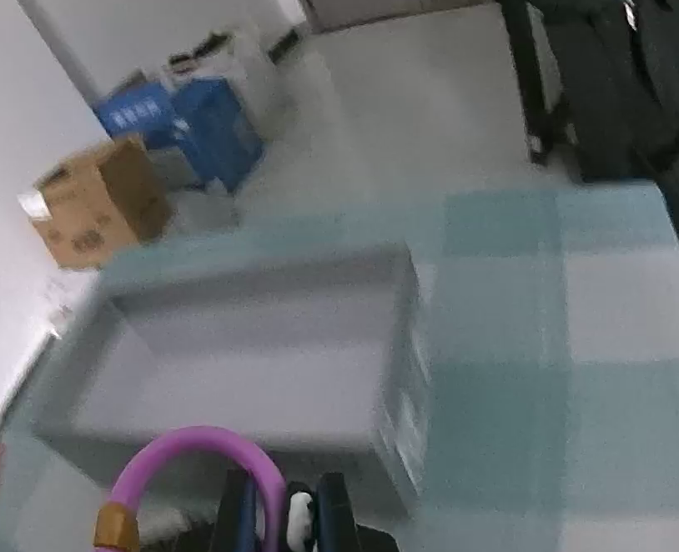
point (x=62, y=502) distance from viewpoint = 24.8 centimetres
direct distance point (x=62, y=502)–point (x=162, y=453) = 19.2 centimetres
point (x=606, y=269) observed depth = 24.8 centimetres
point (x=661, y=180) camera range = 30.6 centimetres
range to point (x=280, y=385) = 26.1 centimetres
